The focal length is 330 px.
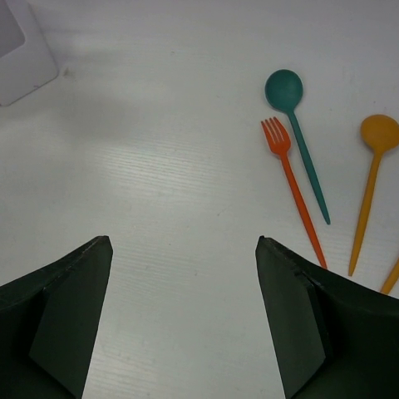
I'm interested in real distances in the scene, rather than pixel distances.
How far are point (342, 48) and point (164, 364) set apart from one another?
402mm

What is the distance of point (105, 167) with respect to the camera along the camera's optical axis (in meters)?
0.39

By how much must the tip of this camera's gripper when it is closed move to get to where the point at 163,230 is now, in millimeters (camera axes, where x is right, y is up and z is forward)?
(-33, -15, 218)

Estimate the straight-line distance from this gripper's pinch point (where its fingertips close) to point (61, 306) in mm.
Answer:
67

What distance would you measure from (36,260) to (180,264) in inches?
6.87

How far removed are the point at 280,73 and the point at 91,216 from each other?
0.887ft

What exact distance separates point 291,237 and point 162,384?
205mm

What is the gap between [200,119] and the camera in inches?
15.17

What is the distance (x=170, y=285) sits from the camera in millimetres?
355

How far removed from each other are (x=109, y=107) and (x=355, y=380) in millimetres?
395

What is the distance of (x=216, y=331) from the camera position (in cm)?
34.1

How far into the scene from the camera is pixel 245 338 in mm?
337

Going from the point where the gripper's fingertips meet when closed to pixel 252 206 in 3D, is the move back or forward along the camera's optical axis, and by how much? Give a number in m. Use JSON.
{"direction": "forward", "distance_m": 0.211}

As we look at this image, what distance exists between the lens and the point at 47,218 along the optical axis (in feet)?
1.27

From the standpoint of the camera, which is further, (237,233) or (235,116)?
(235,116)

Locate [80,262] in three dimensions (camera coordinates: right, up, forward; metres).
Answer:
(-0.040, -0.021, 0.107)

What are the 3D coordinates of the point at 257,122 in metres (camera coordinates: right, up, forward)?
(0.065, 0.088, 0.376)

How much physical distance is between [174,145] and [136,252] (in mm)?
130

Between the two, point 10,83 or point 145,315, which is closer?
point 145,315

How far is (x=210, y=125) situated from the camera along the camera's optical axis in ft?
1.25

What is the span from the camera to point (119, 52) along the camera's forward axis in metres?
0.41

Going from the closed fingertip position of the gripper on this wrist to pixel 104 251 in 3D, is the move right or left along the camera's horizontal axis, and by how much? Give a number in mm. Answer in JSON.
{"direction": "left", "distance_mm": 32}

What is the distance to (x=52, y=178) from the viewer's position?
0.39 meters

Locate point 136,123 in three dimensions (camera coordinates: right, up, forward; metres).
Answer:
(-0.076, 0.092, 0.394)

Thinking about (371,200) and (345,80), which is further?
(345,80)
